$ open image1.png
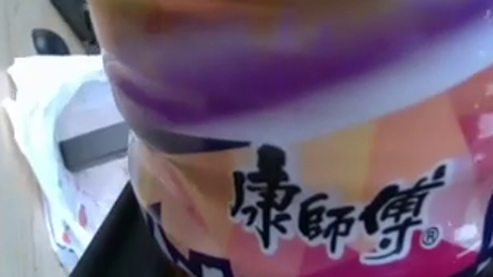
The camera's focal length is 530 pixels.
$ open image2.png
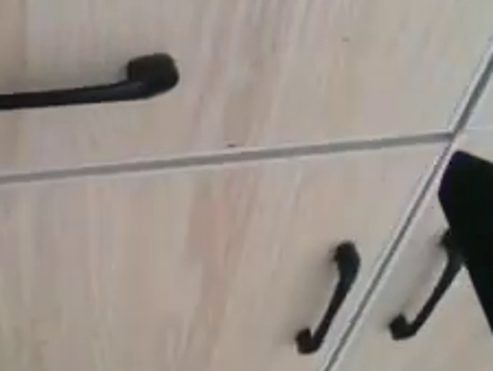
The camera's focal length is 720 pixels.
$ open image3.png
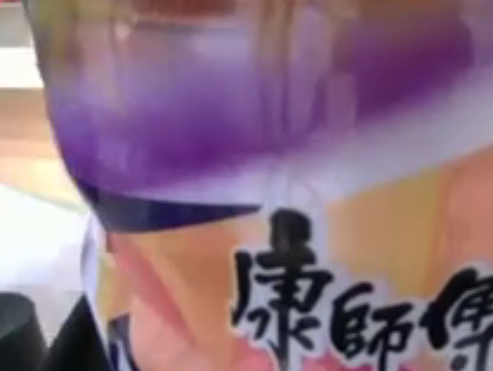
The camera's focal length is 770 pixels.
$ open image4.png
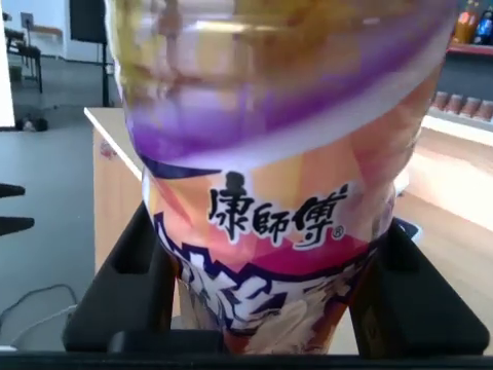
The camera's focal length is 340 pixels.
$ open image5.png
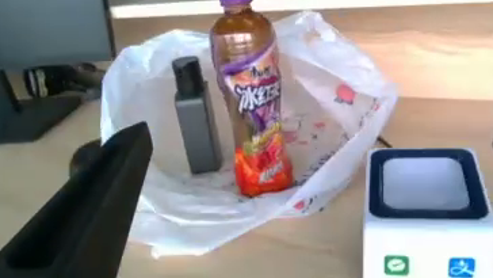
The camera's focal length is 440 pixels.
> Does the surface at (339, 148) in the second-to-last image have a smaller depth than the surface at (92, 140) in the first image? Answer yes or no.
Yes.
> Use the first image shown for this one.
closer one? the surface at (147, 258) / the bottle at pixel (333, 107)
bottle at pixel (333, 107)
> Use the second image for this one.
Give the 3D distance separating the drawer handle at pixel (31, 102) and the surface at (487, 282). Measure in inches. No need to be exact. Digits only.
9
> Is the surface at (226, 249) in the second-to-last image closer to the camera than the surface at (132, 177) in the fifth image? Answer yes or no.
Yes.
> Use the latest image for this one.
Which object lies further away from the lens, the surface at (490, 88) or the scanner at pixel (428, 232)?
surface at (490, 88)
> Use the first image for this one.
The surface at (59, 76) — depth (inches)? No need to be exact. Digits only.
22
